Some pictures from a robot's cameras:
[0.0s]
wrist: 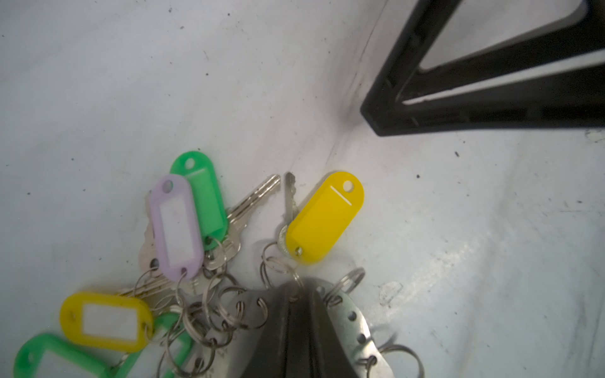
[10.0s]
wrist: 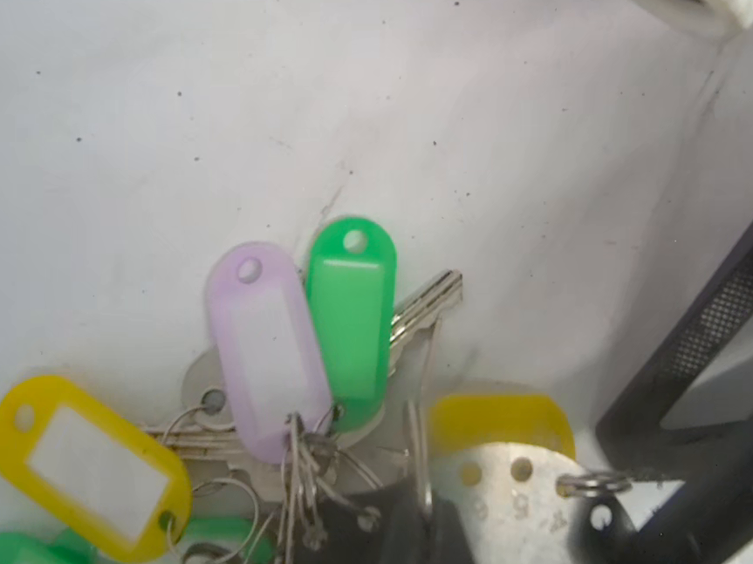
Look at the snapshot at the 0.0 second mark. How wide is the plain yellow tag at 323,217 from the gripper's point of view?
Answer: 22 millimetres
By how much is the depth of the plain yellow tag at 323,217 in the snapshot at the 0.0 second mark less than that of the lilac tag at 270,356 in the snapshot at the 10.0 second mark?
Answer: 34 millimetres
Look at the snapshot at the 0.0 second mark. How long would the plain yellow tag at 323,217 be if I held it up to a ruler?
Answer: 48 millimetres
